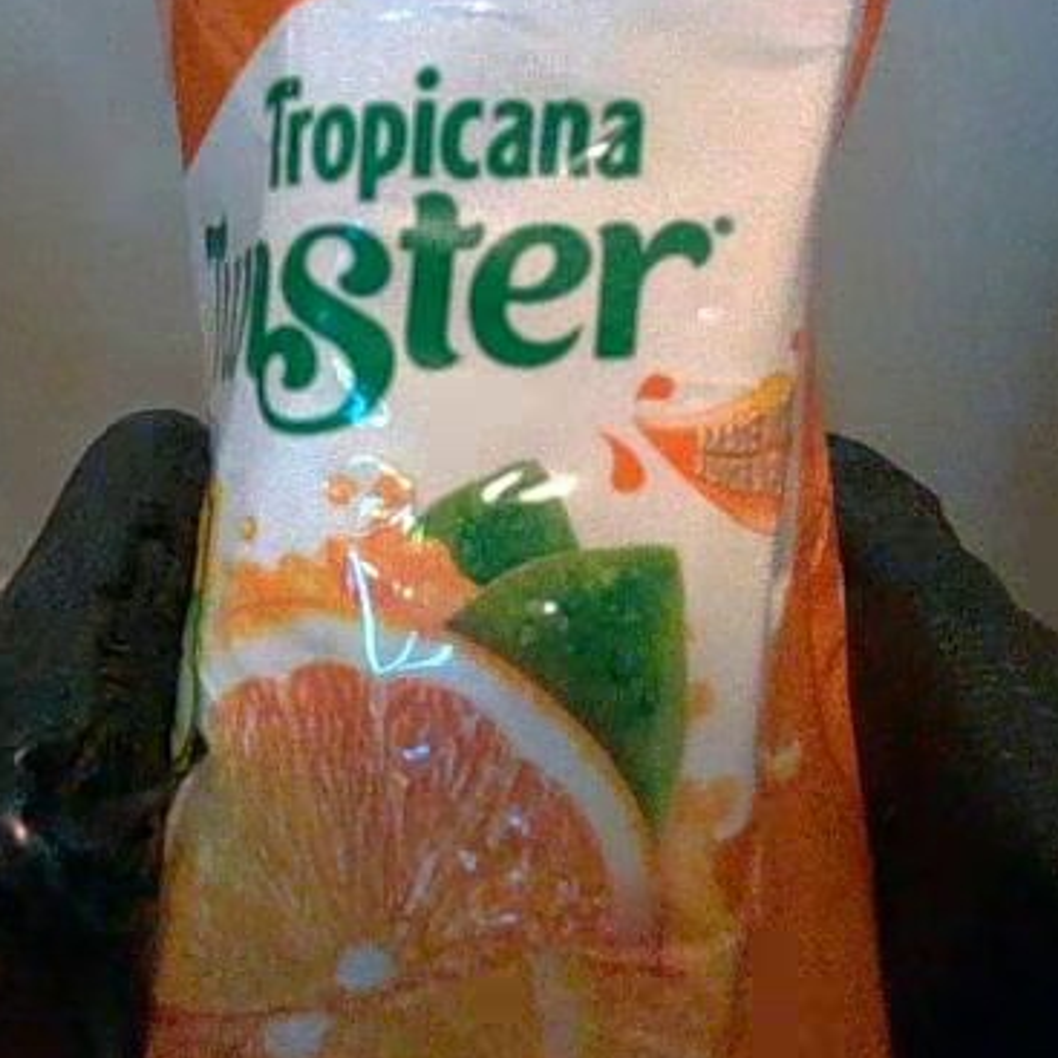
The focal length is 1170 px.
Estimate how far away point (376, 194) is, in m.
0.063
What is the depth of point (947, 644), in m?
0.067
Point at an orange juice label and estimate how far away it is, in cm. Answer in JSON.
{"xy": [529, 436], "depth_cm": 6.2}
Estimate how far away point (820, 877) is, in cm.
6.6
